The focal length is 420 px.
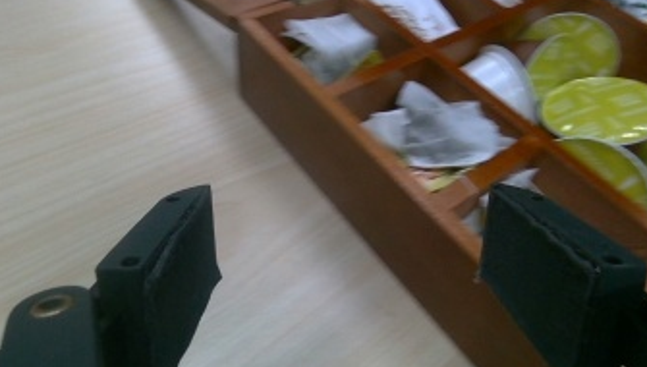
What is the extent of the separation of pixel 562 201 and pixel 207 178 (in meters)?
0.156

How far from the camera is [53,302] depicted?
0.208 feet

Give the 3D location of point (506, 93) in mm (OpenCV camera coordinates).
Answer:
(84, -41, 196)

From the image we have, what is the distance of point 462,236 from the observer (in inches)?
5.44

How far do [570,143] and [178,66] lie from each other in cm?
20.8

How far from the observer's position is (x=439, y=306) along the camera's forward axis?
0.165 m

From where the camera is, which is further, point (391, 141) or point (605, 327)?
point (391, 141)

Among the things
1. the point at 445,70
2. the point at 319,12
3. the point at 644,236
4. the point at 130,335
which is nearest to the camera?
the point at 130,335

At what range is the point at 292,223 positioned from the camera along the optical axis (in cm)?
19.3

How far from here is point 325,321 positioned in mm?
168

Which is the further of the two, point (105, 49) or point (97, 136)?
point (105, 49)

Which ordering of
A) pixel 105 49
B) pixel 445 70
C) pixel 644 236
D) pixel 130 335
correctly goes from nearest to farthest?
pixel 130 335 < pixel 644 236 < pixel 445 70 < pixel 105 49

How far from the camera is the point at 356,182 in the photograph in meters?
0.173

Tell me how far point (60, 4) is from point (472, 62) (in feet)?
0.845

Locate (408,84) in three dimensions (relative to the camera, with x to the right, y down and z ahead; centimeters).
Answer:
(3.9, -4.6, 19.4)

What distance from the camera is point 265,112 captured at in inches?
8.51

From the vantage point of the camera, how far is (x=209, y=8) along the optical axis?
0.215 meters

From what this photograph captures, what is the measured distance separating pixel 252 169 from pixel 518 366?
13.9cm

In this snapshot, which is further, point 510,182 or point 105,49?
point 105,49

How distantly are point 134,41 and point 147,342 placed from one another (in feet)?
0.773

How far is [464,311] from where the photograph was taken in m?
0.154

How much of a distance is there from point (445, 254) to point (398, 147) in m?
0.051

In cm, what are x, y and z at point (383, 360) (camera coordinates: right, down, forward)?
(2.3, 6.9, 16.3)
